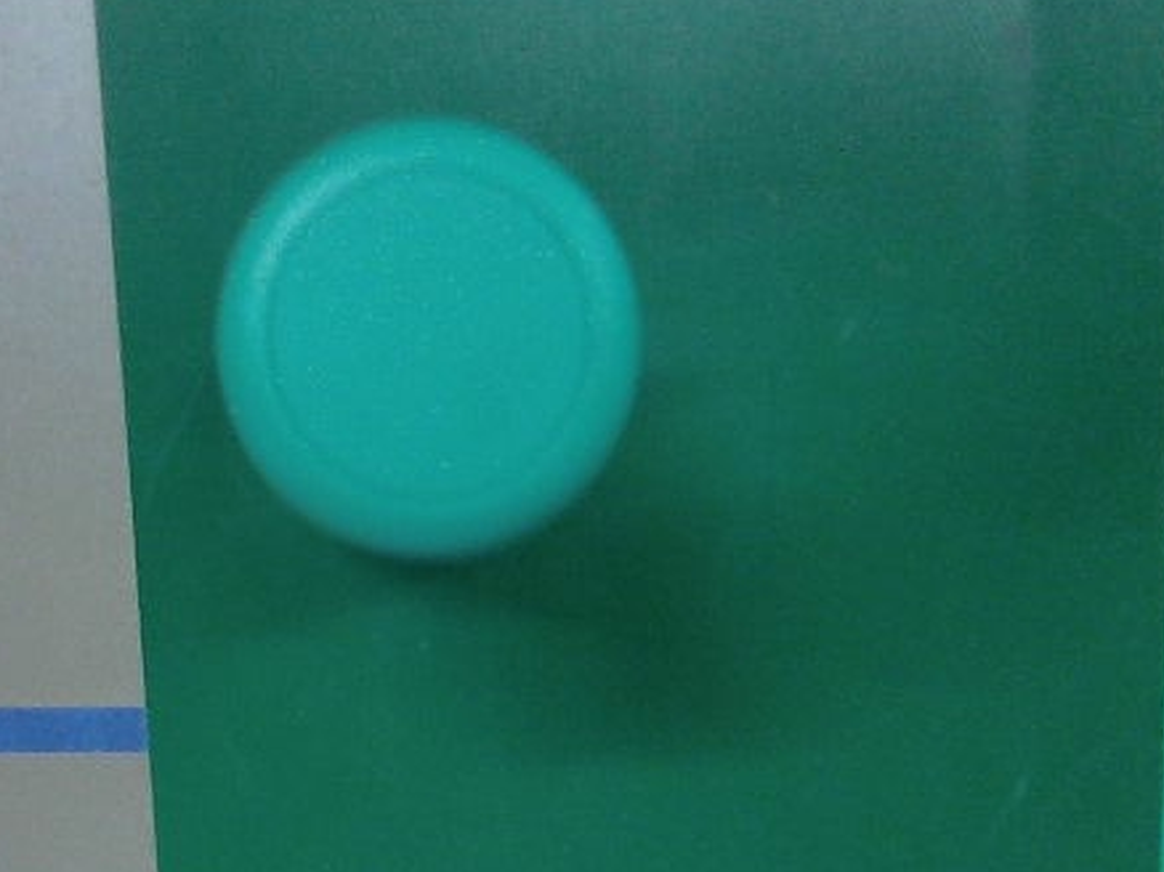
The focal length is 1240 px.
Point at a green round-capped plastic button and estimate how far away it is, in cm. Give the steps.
Position in the image: (426, 336)
Edges: (429, 120), (429, 556)
Apparent span = 556 − 120 = 436 px
Real span ≈ 5.3 cm
Distance = focal length × real span / apparent span = 1240 × 5.3 / 436 = 15.1 cm
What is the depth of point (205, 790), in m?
0.191
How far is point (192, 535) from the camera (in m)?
0.186
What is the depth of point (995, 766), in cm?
17.7
